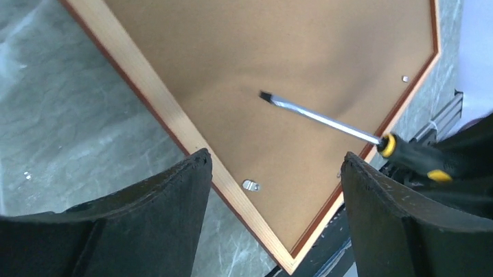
Q1. How much space is there between your fingertips and the screwdriver?
A1. roughly 13.4 cm

